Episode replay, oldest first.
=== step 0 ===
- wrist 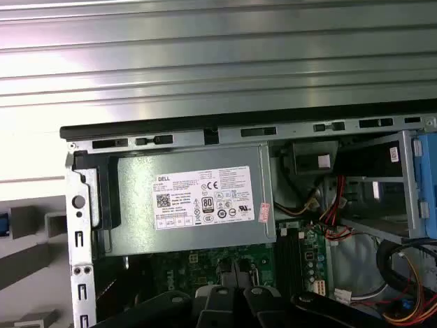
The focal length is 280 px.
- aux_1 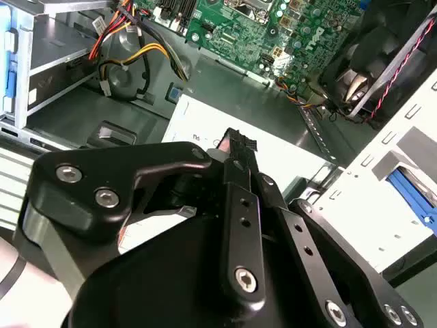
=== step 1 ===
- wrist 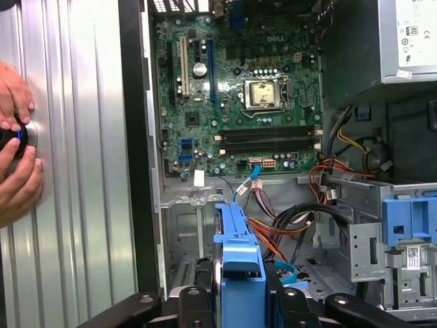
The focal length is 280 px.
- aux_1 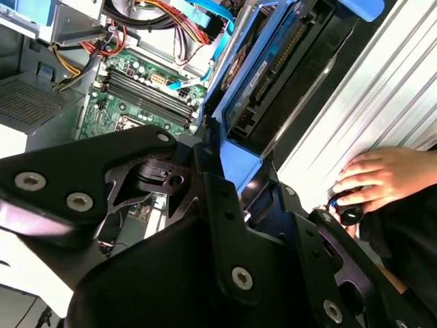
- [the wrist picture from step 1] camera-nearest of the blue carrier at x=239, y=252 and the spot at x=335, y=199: the blue carrier at x=239, y=252
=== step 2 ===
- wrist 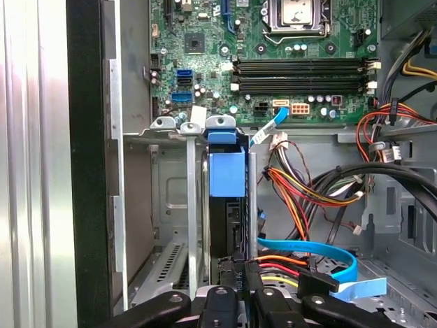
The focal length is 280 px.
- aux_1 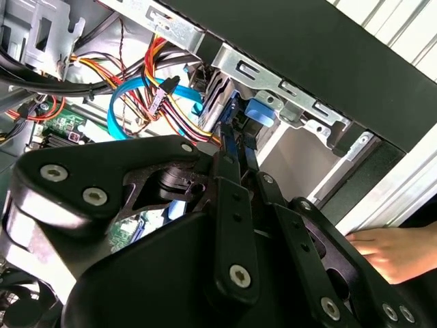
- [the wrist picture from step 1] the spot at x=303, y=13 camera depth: 36.8 cm
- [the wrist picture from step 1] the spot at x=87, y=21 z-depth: 43.3 cm
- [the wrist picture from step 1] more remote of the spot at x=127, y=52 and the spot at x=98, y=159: the spot at x=98, y=159
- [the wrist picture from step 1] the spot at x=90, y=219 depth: 44.3 cm
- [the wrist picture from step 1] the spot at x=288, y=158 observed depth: 42.3 cm
